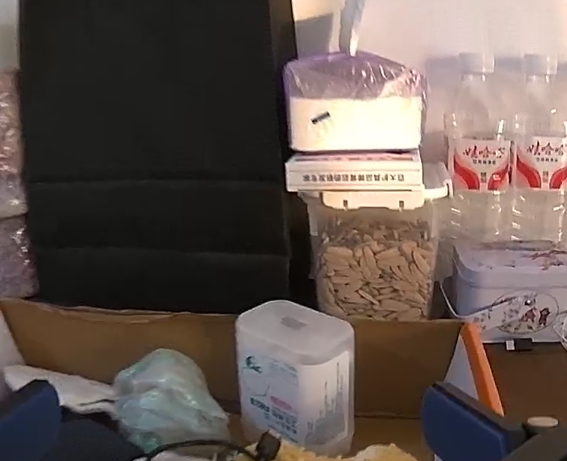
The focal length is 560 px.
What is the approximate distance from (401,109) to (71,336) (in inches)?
11.41

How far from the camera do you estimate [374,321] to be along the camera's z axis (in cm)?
32.6

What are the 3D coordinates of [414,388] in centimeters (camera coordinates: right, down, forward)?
(8.4, 9.9, 33.5)

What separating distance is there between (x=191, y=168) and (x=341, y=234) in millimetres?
137

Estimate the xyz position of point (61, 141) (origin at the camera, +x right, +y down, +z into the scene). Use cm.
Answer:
(-20.6, -8.5, 48.7)

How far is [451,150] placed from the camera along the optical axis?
0.49m

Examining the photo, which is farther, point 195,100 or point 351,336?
point 195,100

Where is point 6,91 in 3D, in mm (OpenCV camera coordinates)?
(-271, -141, 491)

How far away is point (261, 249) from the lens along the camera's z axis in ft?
1.55

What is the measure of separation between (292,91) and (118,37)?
0.17 m

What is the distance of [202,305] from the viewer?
1.637ft

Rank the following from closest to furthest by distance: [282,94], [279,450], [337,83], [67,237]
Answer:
[279,450]
[337,83]
[282,94]
[67,237]

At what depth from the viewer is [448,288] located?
18.57 inches

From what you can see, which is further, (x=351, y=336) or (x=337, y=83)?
(x=337, y=83)

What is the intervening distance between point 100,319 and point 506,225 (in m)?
0.37

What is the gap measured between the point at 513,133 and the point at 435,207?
12.6 cm

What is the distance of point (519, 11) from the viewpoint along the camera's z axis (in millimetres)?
479

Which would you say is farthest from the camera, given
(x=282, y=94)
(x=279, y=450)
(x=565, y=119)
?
(x=565, y=119)

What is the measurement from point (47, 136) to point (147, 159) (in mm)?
109

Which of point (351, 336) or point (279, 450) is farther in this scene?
point (351, 336)

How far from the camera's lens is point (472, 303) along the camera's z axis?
16.94 inches

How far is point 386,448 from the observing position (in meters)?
0.24

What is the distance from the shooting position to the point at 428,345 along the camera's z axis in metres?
0.33
